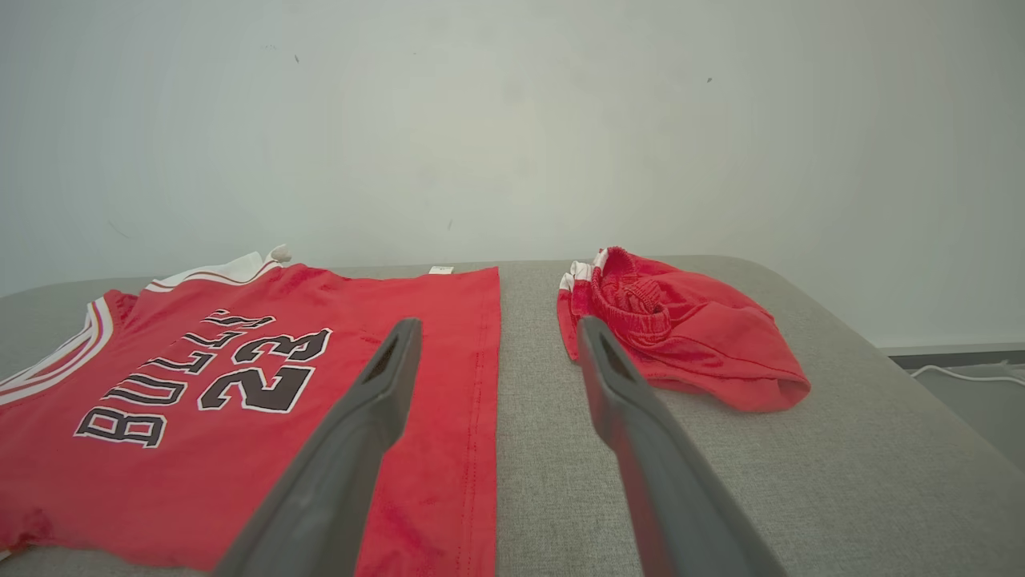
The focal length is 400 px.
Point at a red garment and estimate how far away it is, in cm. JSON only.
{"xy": [699, 335], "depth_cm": 27.2}
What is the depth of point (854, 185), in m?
0.589
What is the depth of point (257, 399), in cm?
27.1
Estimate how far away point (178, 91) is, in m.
0.529
